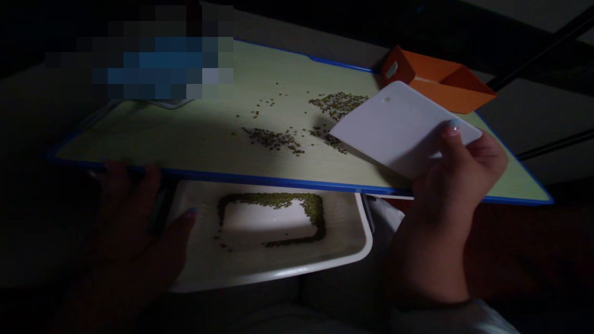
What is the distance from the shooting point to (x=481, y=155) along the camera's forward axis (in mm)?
134

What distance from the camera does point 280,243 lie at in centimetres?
28.8

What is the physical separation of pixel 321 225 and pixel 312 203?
0.057m

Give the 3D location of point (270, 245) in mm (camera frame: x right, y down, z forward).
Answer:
(-44, 176, 282)

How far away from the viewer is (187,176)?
19.1cm

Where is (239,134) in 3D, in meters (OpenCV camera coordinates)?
(-0.072, -0.056, 0.226)

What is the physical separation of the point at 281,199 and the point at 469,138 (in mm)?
296

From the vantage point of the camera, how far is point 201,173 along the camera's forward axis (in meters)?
0.191

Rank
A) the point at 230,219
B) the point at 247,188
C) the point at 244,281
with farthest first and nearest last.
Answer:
the point at 247,188
the point at 230,219
the point at 244,281

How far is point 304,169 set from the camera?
20.4 cm

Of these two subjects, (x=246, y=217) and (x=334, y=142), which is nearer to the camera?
(x=334, y=142)

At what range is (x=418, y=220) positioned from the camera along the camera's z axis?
174 millimetres

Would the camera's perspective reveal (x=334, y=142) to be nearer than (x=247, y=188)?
Yes

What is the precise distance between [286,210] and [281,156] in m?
0.168

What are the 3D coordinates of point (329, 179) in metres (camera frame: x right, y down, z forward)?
(0.039, 0.020, 0.197)

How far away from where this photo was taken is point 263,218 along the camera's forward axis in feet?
0.994

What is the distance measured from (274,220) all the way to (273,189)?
7.4 centimetres

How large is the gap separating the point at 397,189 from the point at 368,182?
0.042 meters

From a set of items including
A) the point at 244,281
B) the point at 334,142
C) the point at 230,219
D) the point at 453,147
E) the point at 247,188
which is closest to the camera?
the point at 453,147

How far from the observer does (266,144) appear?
0.220 meters

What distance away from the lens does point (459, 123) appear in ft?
0.445

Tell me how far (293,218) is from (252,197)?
9.3 cm
